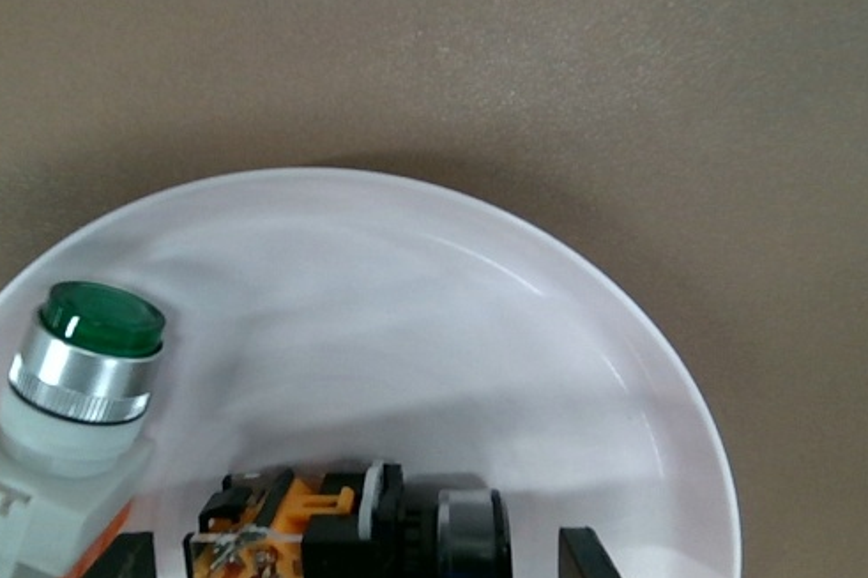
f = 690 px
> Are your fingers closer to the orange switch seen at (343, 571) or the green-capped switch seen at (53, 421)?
orange switch
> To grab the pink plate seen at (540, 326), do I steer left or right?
right
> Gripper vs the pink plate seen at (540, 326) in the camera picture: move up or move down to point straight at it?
up
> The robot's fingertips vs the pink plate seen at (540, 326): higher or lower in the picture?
lower
